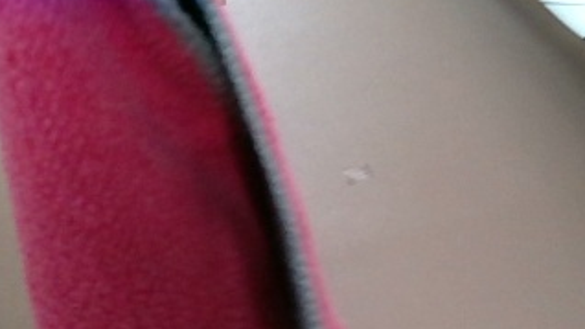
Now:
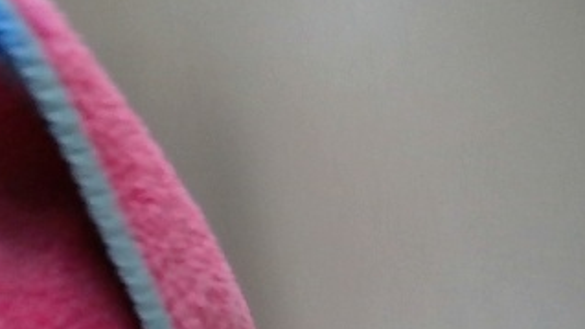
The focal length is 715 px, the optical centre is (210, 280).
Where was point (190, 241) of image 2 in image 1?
moved
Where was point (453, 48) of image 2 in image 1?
[495, 321]
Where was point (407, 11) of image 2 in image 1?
[443, 282]
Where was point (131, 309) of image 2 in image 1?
moved
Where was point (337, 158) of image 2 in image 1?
out of view
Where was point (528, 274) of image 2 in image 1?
out of view
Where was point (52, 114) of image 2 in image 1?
moved
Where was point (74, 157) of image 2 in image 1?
moved
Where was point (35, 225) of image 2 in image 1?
moved
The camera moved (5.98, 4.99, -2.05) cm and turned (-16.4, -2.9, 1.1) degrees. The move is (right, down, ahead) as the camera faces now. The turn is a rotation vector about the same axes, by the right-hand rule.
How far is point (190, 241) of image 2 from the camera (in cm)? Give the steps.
Match in image 1: it moved, so can't triangulate
Estimated depth ≈ 11.6 cm
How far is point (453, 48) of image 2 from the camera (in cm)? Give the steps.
Match in image 1: (495, 321)
Lens distortion: small
With the camera's turn undone = (495, 321) rotated by (16.4, 2.9, -1.1) degrees = (545, 106)
Parallax in x = 545 - 453 = 92 px
Pixels from centre = 545 - 210 = 335 px
Depth = (focal length · move right - pixels from centre · move ahead) / parallax = (715 · 5.98 - 335 · (-2.05)) / 92 = (4275.7 - (-686.75)) / 92 = 4962.45 / 92 = 53.9 cm
